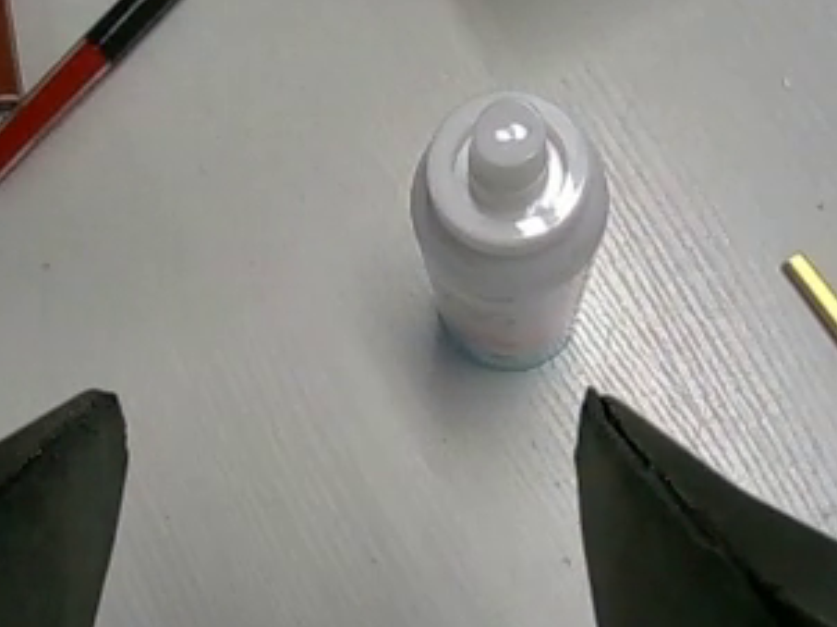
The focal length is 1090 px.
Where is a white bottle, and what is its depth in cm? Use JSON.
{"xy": [508, 187], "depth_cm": 21.6}
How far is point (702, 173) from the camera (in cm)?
35.7
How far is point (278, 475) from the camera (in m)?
0.350
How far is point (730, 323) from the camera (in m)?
0.346
